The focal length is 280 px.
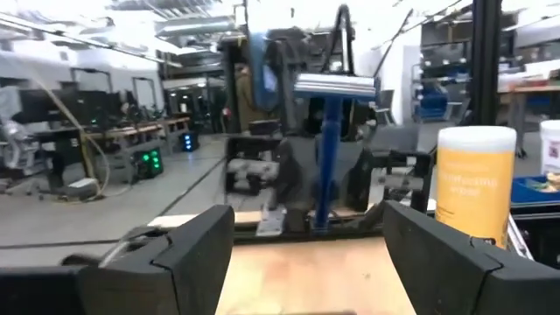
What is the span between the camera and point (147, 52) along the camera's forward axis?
212.28 inches

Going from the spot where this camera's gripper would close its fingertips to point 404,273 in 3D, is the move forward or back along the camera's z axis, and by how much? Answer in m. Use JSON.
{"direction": "back", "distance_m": 0.020}

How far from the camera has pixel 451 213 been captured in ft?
1.52

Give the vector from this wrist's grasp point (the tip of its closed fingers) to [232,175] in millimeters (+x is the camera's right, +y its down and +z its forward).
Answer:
(-57, -5, 154)

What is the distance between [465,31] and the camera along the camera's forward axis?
16.116ft

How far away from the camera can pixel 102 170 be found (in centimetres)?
423.7

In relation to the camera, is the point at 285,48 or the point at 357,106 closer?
the point at 357,106

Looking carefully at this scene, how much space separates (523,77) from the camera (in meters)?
3.50

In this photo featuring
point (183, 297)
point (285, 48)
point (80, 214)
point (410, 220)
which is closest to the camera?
point (183, 297)

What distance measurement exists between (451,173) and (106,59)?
6072mm

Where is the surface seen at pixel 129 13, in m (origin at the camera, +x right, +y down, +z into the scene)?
(-2.693, -2.579, 4.928)

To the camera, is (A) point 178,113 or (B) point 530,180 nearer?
(B) point 530,180

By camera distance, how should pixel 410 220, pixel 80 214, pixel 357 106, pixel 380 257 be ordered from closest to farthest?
pixel 410 220, pixel 357 106, pixel 380 257, pixel 80 214

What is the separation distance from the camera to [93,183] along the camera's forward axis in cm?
385.4

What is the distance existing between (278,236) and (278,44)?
36.1 cm

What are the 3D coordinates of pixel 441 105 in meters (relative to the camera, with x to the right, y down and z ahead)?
(2.927, -1.010, 5.178)

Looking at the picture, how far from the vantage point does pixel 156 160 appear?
4.70 metres

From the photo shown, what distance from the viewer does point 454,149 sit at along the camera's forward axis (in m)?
0.45

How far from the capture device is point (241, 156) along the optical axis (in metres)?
0.27

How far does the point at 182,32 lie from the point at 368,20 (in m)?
3.44

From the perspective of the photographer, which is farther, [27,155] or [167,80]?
[167,80]

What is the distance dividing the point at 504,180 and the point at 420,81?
5438mm

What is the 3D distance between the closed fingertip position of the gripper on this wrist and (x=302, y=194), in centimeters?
11.6

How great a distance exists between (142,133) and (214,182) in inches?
78.88

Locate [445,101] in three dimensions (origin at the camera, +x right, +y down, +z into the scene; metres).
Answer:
(2.995, -1.070, 5.154)

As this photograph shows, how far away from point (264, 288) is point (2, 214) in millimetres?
4555

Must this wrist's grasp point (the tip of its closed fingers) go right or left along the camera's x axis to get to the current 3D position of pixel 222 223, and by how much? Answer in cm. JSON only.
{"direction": "left", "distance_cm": 2.8}
